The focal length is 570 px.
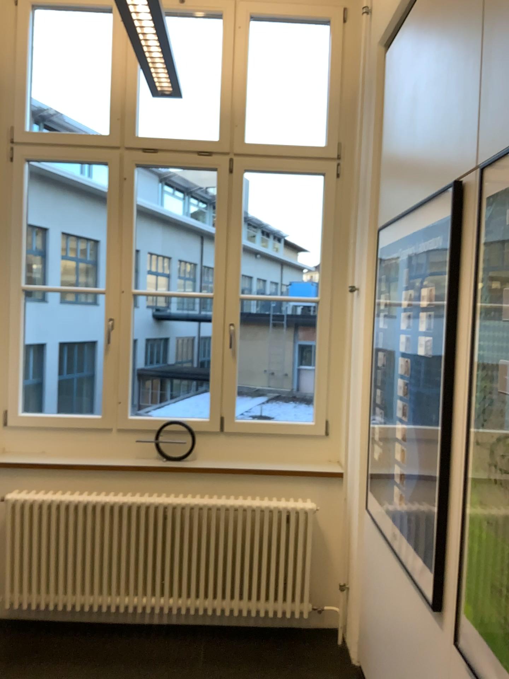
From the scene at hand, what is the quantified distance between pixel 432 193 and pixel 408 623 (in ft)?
4.82

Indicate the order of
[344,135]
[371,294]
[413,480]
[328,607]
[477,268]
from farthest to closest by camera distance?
[344,135], [328,607], [371,294], [413,480], [477,268]

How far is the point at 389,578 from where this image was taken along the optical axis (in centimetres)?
221

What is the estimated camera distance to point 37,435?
10.7 ft

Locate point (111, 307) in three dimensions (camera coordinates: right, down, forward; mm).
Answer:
(-817, -140, 3271)

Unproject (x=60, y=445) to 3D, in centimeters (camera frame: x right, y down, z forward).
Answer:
(-109, 64, 323)

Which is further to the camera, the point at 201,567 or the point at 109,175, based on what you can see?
the point at 109,175

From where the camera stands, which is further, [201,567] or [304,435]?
[304,435]

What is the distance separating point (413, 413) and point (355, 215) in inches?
54.8

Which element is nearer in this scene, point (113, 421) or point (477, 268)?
point (477, 268)

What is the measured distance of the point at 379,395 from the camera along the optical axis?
240 centimetres

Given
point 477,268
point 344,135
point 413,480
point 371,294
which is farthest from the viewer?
point 344,135

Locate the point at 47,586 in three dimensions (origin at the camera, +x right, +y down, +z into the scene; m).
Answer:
(-1.07, 1.32, 2.97)

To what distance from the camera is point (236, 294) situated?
326cm

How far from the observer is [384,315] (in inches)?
93.5

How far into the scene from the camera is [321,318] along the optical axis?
3.34 meters

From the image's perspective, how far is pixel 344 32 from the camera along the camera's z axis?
320cm

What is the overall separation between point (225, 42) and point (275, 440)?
2.28 m

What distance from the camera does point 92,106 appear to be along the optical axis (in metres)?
4.44

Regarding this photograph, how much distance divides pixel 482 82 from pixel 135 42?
1.29 metres

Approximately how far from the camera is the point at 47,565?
296 centimetres

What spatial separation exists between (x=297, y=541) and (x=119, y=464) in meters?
1.06

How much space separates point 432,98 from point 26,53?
2383mm
